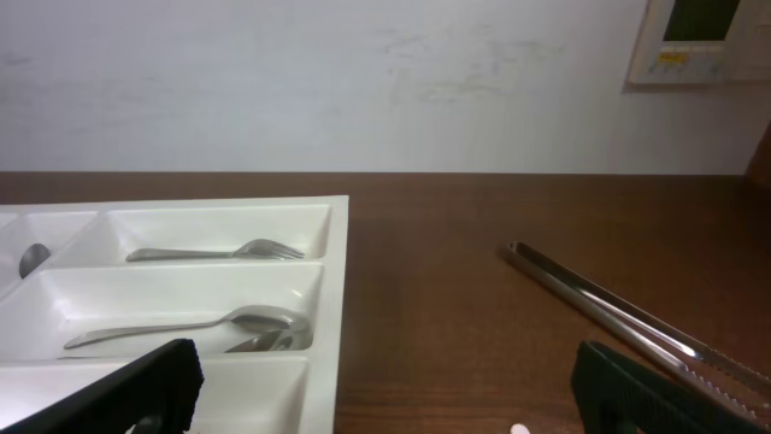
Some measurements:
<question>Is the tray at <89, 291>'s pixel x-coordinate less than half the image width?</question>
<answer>yes</answer>
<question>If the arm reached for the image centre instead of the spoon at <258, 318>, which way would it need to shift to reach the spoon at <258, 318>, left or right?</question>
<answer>left</answer>
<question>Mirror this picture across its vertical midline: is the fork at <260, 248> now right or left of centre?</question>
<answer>right</answer>
